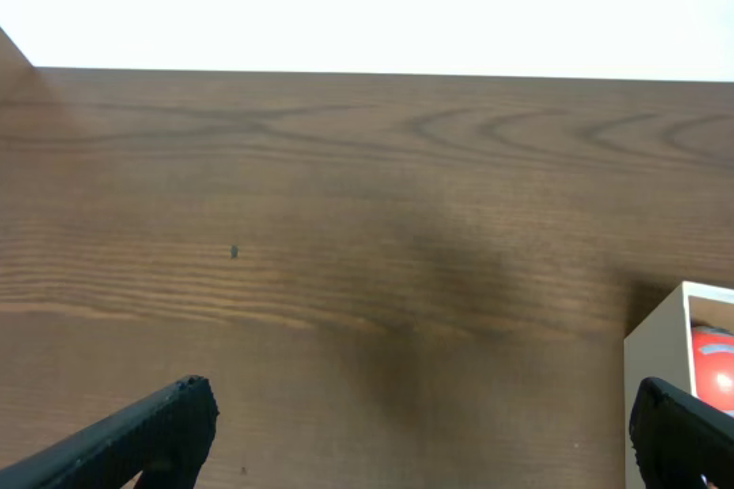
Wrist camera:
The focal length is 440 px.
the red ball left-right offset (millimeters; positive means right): 188
